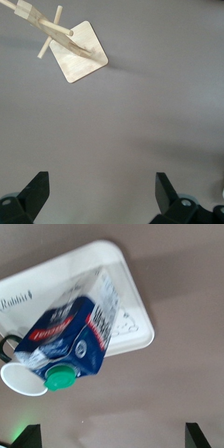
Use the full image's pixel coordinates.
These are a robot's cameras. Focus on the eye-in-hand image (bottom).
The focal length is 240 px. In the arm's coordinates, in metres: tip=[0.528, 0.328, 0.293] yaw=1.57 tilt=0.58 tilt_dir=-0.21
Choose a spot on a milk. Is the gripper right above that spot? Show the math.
Milk: at (69, 344)
Spot straight below the gripper: (145, 260)
Offset right in the image ≈ -0.065 m
Offset up in the image ≈ -0.017 m
Image right, in the arm's axes = (cos(yaw), sin(yaw)) = (cos(1.57), sin(1.57)) = (0.001, 1.000)
Image up, in the arm's axes = (-sin(yaw), cos(yaw)) = (-1.000, 0.001)
Move = offset right × image right + offset up × image up = -0.065 × (0.001, 1.000) + (-0.017) × (-1.000, 0.001) = (0.017, -0.065) m
Goal = tip + move = (0.528, 0.328) + (0.017, -0.065) = (0.545, 0.263) m
Distance to move = √(0.017² + (-0.065)²) = 0.067 m
Lined up (within 0.02 m)? 0.067 ≥ 0.02, so no
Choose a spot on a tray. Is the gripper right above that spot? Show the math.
Tray: at (127, 286)
Spot straight below the gripper: (145, 260)
Offset right in the image ≈ -0.028 m
Offset up in the image ≈ -0.045 m
Image right, in the arm's axes = (cos(yaw), sin(yaw)) = (cos(1.57), sin(1.57)) = (0.001, 1.000)
Image up, in the arm's axes = (-sin(yaw), cos(yaw)) = (-1.000, 0.001)
Move = offset right × image right + offset up × image up = -0.028 × (0.001, 1.000) + (-0.045) × (-1.000, 0.001) = (0.045, -0.028) m
Goal = tip + move = (0.528, 0.328) + (0.045, -0.028) = (0.573, 0.300) m
Distance to move = √(0.045² + (-0.028)²) = 0.053 m
Lined up (within 0.02 m)? 0.053 ≥ 0.02, so no
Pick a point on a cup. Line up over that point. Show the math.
Cup: at (23, 378)
Spot straight below the gripper: (145, 260)
Offset right in the image ≈ -0.245 m
Offset up in the image ≈ -0.239 m
Image right, in the arm's axes = (cos(yaw), sin(yaw)) = (cos(1.57), sin(1.57)) = (0.001, 1.000)
Image up, in the arm's axes = (-sin(yaw), cos(yaw)) = (-1.000, 0.001)
Move = offset right × image right + offset up × image up = -0.245 × (0.001, 1.000) + (-0.239) × (-1.000, 0.001) = (0.239, -0.245) m
Goal = tip + move = (0.528, 0.328) + (0.239, -0.245) = (0.767, 0.083) m
Distance to move = √(0.239² + (-0.245)²) = 0.342 m
Lined up already (within 0.02 m)? 0.342 ≥ 0.02, so no
